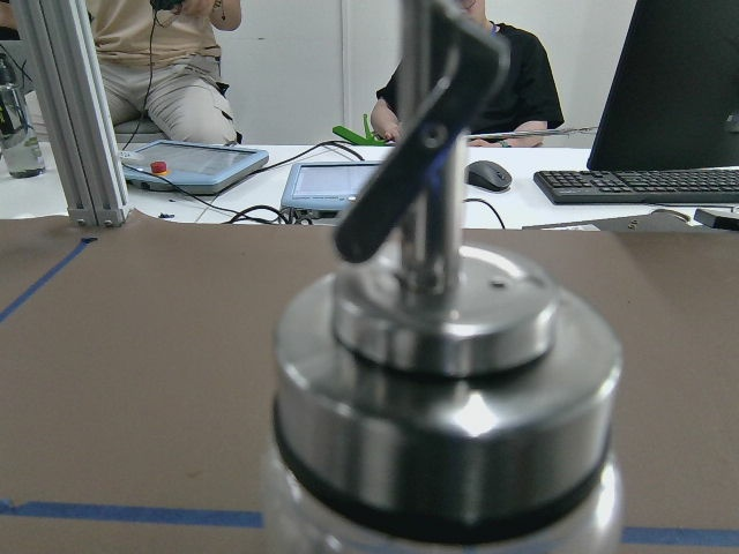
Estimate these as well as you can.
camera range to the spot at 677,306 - 0.497 m
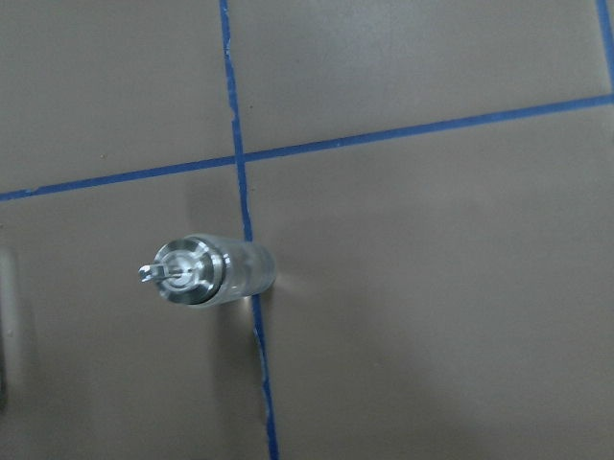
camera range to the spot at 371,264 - 0.477 m
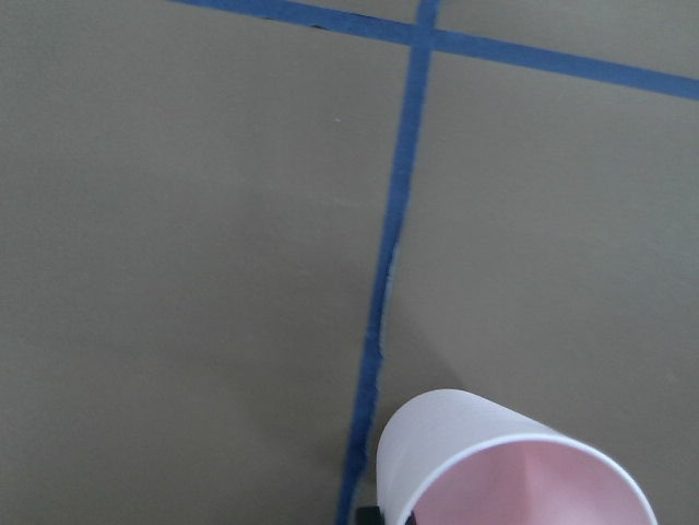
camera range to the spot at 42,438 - 0.212 m
